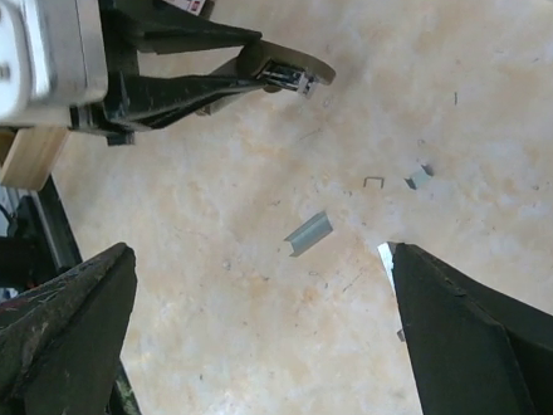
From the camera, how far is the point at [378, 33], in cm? approx. 31.2 cm
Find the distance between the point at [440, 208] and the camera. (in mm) approx. 271 mm
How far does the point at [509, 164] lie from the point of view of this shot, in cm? approx. 24.8 cm
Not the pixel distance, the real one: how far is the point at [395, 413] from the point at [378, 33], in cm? approx. 22.9 cm
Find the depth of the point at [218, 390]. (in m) approx. 0.373 m
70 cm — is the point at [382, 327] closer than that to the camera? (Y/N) Y
